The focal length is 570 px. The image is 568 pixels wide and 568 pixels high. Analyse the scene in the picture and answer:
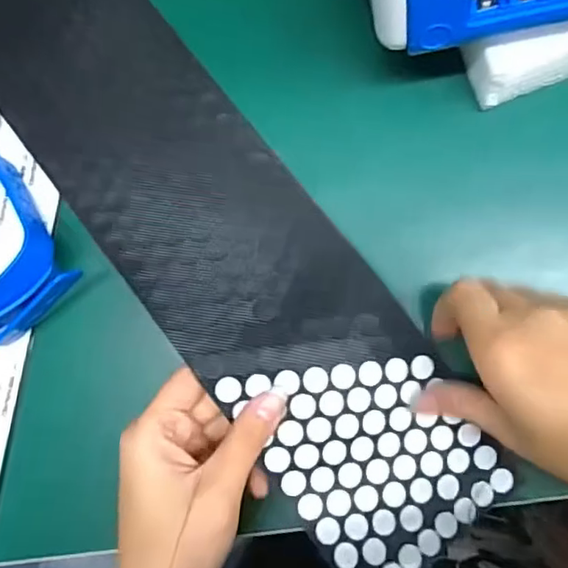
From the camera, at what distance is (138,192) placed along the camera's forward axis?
29.7cm

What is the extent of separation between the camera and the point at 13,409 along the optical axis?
12.28 inches

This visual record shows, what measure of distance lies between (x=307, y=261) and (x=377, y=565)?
14.7 centimetres

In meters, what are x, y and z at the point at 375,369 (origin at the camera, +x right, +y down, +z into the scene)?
(0.045, 0.042, 0.273)

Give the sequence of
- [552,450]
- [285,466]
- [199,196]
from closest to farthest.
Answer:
[552,450]
[285,466]
[199,196]

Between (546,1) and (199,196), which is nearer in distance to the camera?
(546,1)

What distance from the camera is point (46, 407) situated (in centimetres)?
32.3

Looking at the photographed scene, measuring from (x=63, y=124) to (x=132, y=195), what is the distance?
2.21 inches

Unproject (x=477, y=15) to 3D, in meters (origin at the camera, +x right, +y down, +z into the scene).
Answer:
(0.080, -0.110, 0.232)

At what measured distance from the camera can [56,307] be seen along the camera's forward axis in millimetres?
305

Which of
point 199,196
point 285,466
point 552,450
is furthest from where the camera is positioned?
point 199,196

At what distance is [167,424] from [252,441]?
3.8 cm

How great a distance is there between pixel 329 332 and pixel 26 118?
0.647 ft

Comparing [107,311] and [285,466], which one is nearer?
[285,466]

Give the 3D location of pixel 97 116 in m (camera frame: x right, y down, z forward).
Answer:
(-0.099, -0.089, 0.310)

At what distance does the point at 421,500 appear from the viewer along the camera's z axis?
0.270 meters

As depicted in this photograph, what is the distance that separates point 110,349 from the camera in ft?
1.095

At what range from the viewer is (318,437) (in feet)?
0.875

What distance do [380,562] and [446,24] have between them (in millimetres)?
237

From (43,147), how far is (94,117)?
0.102ft

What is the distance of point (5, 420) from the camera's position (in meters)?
0.310

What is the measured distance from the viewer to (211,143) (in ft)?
1.005

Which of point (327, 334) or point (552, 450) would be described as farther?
point (327, 334)
